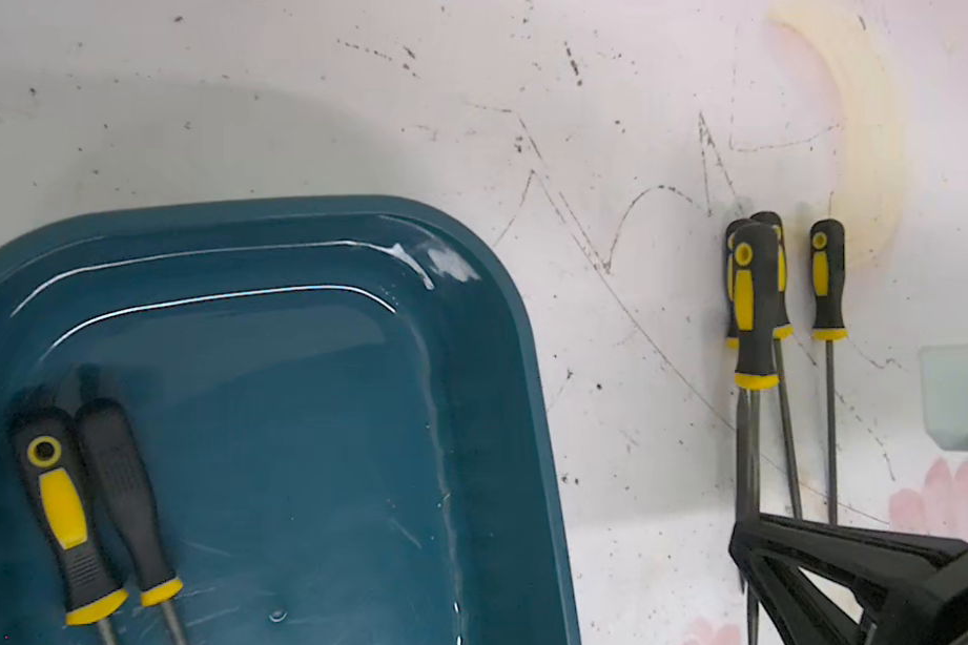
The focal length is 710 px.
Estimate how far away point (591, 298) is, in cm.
32.7
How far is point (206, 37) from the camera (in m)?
0.25
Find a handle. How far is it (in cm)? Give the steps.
Location: (45, 446)
Edge pixels: (34, 410), (100, 620)
Span in the image = sqrt((100 - 34)**2 + (620 - 410)**2) = 220 px
Real span ~ 6.2 cm
Distance = focal length * real span / span in the image = 710 * 6.2 / 220 = 20.0 cm
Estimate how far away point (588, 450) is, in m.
0.32
